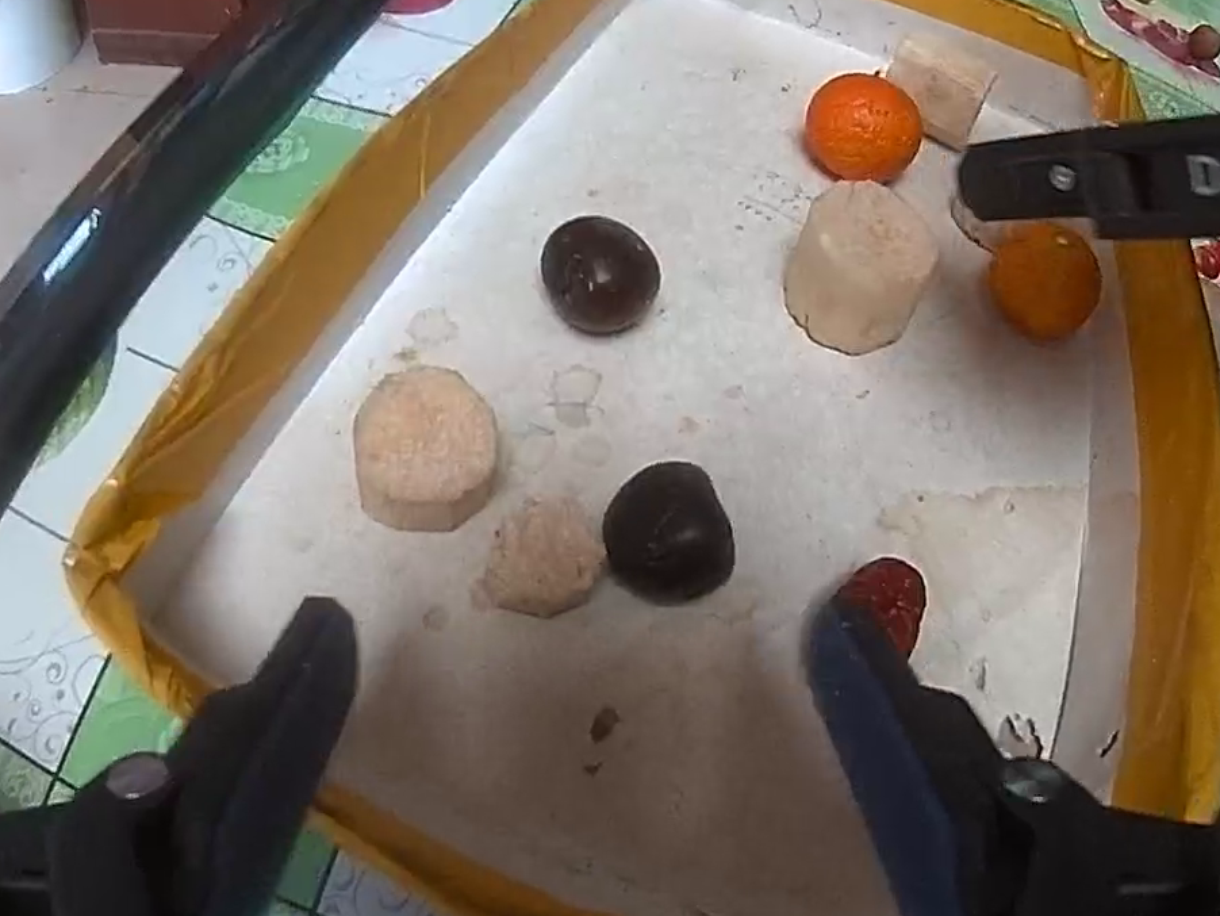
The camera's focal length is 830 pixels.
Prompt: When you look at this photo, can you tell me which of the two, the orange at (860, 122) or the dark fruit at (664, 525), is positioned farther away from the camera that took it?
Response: orange

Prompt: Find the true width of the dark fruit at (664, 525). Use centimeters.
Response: 2.3

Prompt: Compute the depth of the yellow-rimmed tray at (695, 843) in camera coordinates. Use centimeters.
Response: 13.0

